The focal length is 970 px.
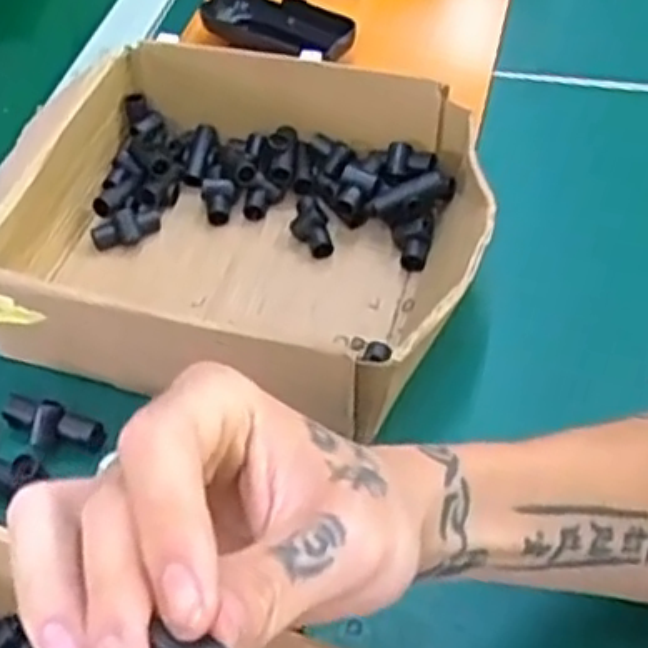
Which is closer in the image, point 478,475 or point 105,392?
point 478,475

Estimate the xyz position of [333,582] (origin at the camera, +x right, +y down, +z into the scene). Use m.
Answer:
(0.002, 0.060, 0.237)

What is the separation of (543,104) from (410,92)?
137mm

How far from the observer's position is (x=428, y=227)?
53.5cm

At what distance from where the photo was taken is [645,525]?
34.6 centimetres

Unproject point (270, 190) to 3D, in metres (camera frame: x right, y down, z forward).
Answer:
(-0.031, -0.078, 0.563)

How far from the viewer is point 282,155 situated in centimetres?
56.1

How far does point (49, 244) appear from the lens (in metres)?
0.53

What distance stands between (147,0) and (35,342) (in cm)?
46.1

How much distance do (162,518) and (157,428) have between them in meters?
0.02

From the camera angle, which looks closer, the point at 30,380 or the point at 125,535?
the point at 125,535

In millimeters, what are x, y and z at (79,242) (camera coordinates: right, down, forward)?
(-142, -47, 552)

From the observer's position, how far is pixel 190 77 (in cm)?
57.6

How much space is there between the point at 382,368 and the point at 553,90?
301 mm

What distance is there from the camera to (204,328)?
16.63 inches

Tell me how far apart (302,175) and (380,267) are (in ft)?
0.24

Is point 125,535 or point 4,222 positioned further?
point 4,222

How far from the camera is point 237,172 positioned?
56.1 centimetres

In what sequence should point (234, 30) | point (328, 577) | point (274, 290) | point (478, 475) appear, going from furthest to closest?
point (234, 30) → point (274, 290) → point (478, 475) → point (328, 577)

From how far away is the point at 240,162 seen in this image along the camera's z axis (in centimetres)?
56.2

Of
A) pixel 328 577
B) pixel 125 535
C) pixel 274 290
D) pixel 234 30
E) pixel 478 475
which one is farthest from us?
pixel 234 30

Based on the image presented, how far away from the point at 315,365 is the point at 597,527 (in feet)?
0.43

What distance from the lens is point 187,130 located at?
600 mm
